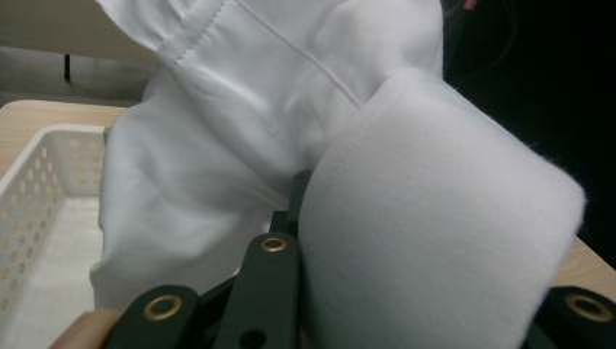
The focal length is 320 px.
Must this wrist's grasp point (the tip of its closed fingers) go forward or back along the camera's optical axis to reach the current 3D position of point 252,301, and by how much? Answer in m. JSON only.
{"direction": "back", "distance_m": 0.055}

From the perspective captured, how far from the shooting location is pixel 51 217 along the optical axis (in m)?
0.282

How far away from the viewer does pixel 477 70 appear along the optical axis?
1.410 m

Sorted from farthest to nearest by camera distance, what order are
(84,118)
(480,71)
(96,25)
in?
(480,71) → (96,25) → (84,118)

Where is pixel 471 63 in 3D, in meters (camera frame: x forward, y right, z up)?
(1.434, 0.746, 0.510)

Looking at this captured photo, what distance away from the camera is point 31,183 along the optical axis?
0.819 feet

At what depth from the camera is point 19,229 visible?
23.4 cm

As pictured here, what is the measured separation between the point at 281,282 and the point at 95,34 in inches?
61.24

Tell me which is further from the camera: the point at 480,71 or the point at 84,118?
the point at 480,71

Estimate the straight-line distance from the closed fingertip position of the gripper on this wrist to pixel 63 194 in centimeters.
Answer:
31.5

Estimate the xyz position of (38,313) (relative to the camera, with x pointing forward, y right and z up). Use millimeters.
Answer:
(231, -199, -102)

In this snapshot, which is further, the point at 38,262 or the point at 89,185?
the point at 89,185

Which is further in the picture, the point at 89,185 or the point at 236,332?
the point at 89,185

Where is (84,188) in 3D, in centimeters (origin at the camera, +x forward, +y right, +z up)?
(31.5, -22.5, -1.4)

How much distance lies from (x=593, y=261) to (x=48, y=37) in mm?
1806

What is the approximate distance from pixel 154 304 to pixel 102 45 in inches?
61.27

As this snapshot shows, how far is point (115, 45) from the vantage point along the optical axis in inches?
50.03

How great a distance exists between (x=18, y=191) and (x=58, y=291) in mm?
83

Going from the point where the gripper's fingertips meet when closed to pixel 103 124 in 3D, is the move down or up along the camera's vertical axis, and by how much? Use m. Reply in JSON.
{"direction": "up", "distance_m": 0.074}

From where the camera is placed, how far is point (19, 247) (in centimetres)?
23.4

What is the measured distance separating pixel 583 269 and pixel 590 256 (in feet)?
0.162

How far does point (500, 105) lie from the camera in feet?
4.252

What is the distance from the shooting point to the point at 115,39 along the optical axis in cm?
125.5

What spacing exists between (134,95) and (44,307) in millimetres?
1659

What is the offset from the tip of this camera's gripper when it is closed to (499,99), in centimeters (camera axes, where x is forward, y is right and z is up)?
(119.5, 78.7, 32.1)

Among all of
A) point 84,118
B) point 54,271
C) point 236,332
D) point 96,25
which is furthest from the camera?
point 96,25

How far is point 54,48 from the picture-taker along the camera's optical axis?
50.93 inches
